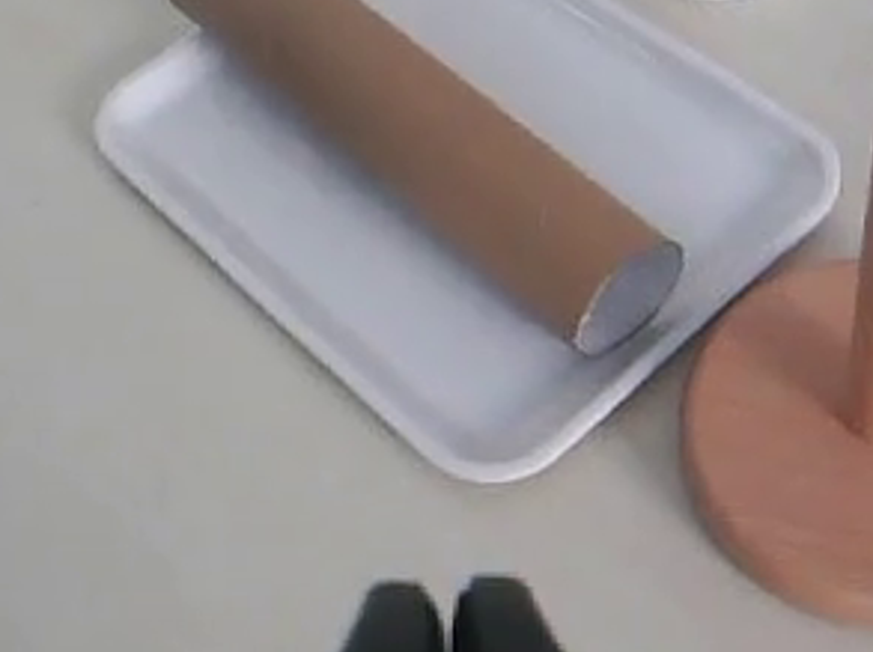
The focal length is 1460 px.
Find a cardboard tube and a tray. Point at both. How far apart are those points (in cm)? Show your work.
Cardboard tube: pixel (493, 192), depth: about 50.6 cm
Tray: pixel (737, 180), depth: about 54.9 cm
Offset across the image: about 9.3 cm
Depth offset = 54.9 - 50.6 = 4.3 cm
Total distance = sqrt(offset across the image^2 + depth offset^2) = sqrt(9.3^2 + 4.3^2) = 10.2 cm
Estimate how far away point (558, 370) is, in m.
0.514
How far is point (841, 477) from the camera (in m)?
0.455
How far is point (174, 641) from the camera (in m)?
0.478
